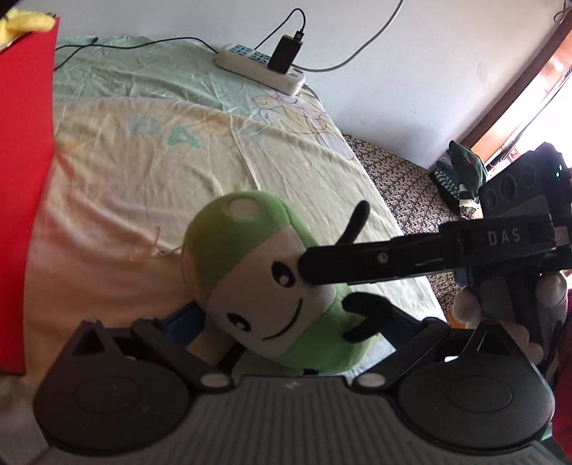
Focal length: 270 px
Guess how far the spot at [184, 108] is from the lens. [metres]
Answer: 0.266 m.
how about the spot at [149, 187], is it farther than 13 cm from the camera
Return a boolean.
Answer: True
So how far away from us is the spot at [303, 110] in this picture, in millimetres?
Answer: 417 mm.
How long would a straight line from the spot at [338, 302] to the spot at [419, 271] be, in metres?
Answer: 0.046 m.
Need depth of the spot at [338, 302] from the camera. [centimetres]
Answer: 12.9 cm.
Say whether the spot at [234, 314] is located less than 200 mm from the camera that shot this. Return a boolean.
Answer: True
